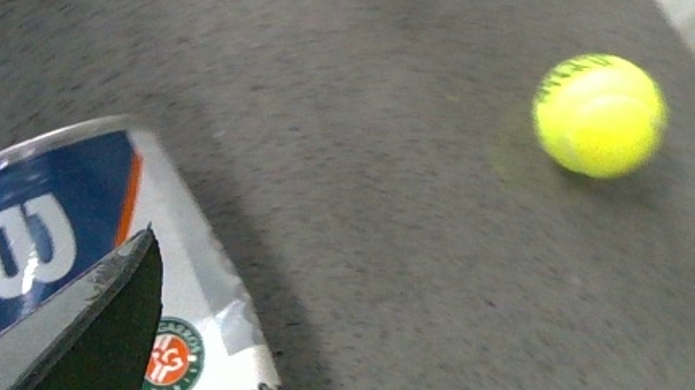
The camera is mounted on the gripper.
Looking at the image, how far left or right of the fingertips is the can at pixel column 54, row 201? Measure in inches. Use signs: + is right.
Answer:
-4.8
Tell me the distance from the viewpoint to the can at pixel column 54, row 201. Measure in inches.
Answer:
9.1
